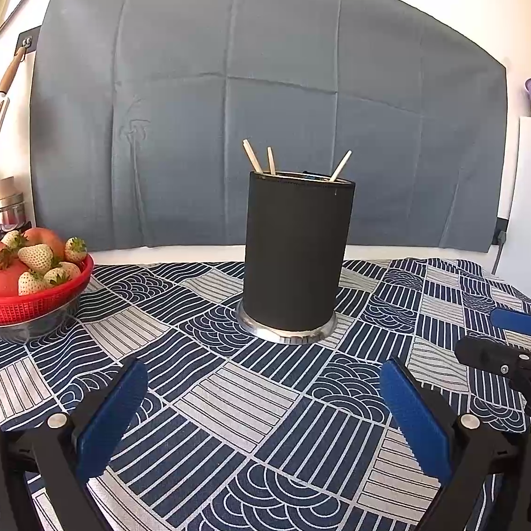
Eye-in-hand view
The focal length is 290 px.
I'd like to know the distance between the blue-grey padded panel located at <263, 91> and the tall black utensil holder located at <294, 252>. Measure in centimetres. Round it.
Just about 34 centimetres.
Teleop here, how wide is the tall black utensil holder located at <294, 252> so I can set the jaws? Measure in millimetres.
About 96 millimetres.
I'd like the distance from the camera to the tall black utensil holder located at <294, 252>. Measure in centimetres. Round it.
The camera is 26 centimetres from the tall black utensil holder located at <294, 252>.
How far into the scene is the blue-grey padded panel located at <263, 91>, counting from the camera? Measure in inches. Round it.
The depth is 17 inches.
